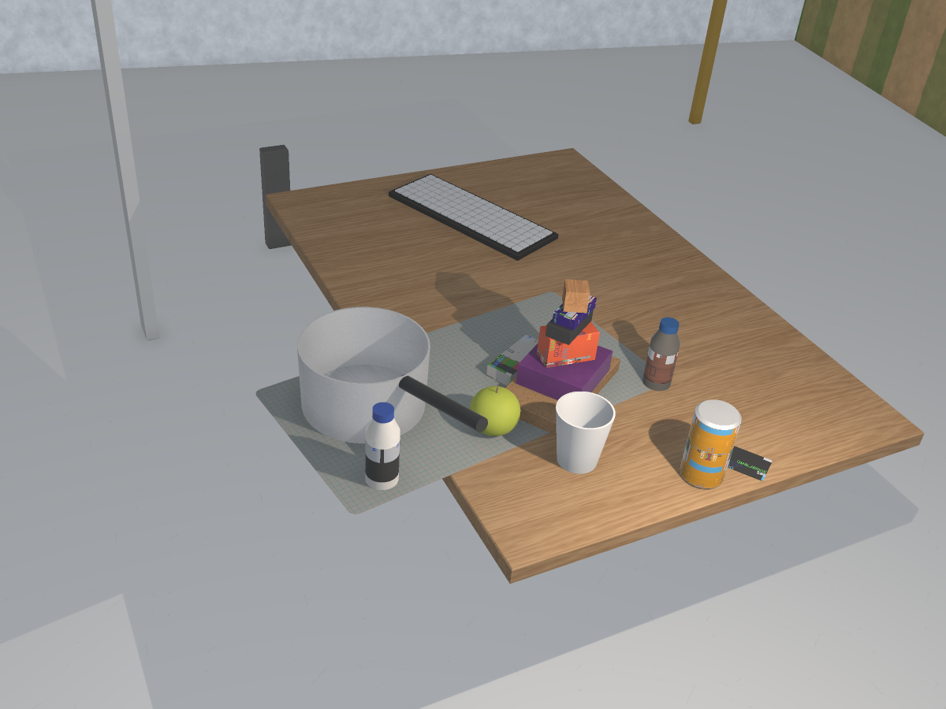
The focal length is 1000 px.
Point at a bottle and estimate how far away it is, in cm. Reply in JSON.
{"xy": [382, 448], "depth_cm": 138.0}
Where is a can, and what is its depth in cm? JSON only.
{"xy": [710, 443], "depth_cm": 142.1}
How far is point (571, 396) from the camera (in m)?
1.480
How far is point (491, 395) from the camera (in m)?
1.504
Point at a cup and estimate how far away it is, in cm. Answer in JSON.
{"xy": [581, 441], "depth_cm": 143.4}
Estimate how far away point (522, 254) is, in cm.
196.4
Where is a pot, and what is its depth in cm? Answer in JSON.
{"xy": [368, 359], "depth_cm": 164.8}
